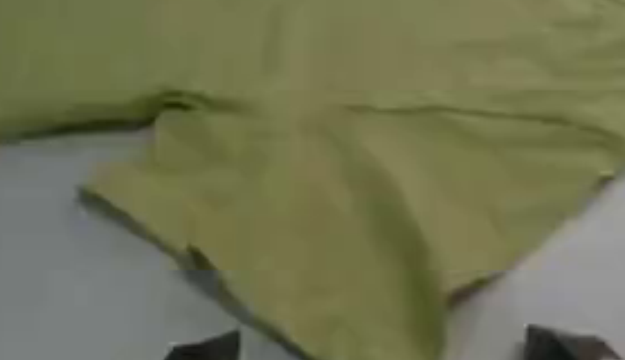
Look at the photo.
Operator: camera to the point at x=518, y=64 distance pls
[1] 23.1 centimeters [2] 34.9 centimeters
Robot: 2
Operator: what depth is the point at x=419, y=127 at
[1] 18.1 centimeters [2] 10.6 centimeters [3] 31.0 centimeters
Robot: 3
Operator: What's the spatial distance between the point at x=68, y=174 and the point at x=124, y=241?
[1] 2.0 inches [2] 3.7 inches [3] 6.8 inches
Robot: 1
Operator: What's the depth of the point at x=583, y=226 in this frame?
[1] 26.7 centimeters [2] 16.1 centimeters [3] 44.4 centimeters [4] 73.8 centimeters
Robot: 1
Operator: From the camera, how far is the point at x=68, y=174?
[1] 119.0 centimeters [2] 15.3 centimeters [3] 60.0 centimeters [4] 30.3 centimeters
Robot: 4
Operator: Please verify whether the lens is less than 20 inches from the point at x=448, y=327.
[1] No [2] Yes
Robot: 2
